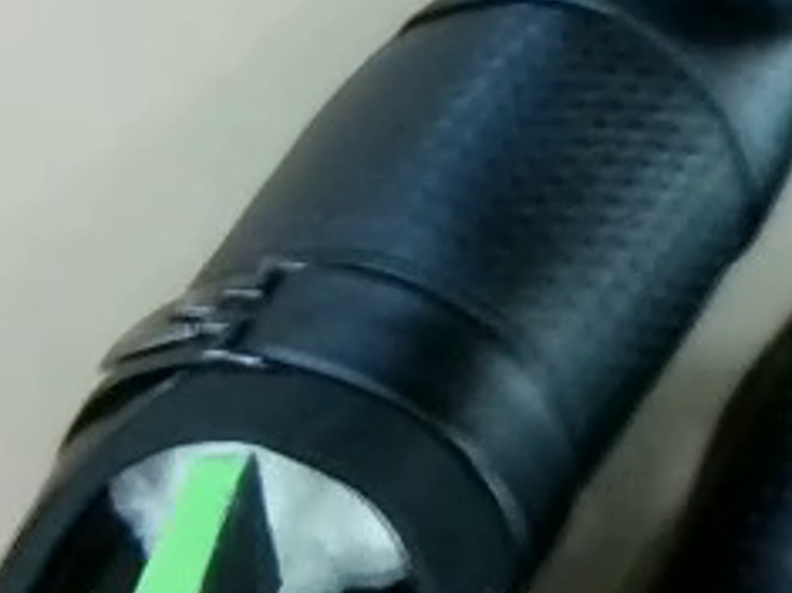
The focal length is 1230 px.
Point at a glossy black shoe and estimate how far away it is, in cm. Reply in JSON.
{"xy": [486, 244], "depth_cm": 20.7}
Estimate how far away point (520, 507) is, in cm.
19.3
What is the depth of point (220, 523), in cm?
11.0
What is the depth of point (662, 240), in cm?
23.1
